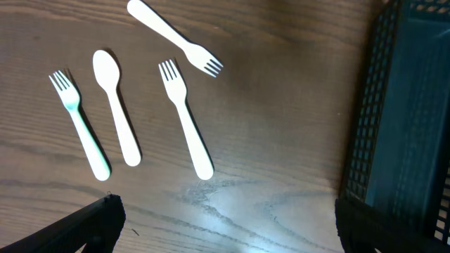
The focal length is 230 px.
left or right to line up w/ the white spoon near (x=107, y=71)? left
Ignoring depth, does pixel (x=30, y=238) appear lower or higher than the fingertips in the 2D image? lower
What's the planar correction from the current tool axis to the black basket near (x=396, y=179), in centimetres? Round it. right 21 cm, then down 11 cm
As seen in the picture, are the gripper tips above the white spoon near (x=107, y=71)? nope
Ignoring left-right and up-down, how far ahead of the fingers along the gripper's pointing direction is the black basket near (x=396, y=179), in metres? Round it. 0.15 m
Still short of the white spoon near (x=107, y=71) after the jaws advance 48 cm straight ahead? nope
